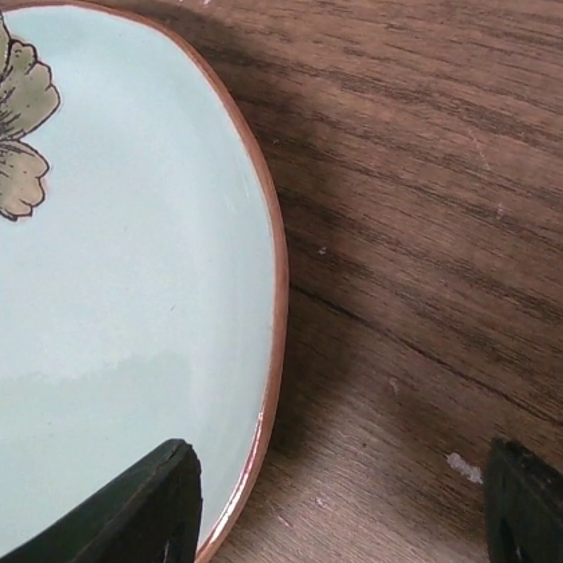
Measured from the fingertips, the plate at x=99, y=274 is 11 centimeters away.
